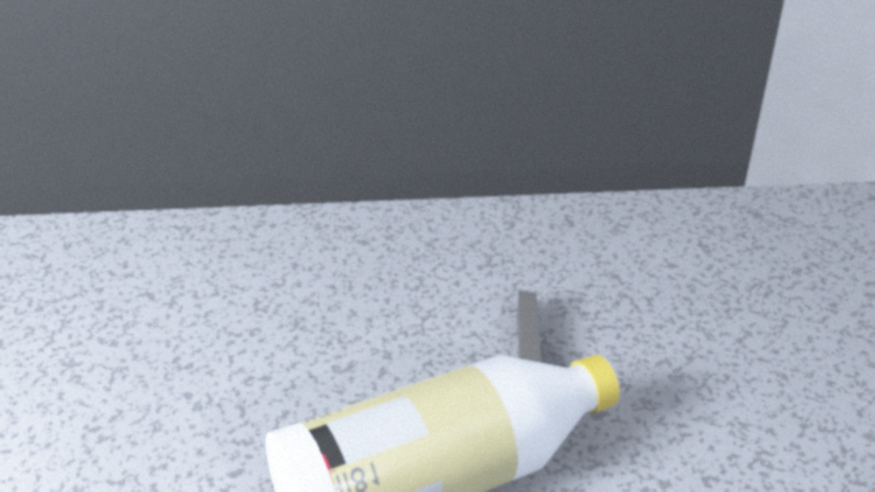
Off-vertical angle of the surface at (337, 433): 88°
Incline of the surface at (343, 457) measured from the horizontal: 25°
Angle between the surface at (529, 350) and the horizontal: 0°
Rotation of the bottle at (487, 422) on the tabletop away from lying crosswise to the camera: 27°
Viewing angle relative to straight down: 55°
